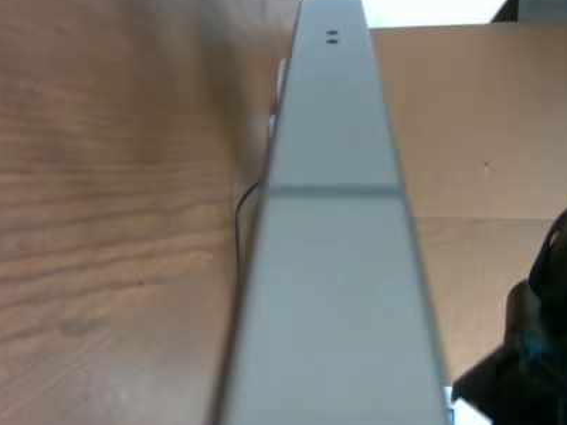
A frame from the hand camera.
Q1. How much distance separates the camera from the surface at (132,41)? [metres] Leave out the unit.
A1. 0.314

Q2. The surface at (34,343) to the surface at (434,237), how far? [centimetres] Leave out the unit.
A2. 88.8

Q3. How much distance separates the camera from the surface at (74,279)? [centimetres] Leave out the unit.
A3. 26.1

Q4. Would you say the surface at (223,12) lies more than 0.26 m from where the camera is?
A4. Yes.

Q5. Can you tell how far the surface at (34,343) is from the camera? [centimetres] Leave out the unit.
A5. 23.5

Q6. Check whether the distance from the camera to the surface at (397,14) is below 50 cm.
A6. No.

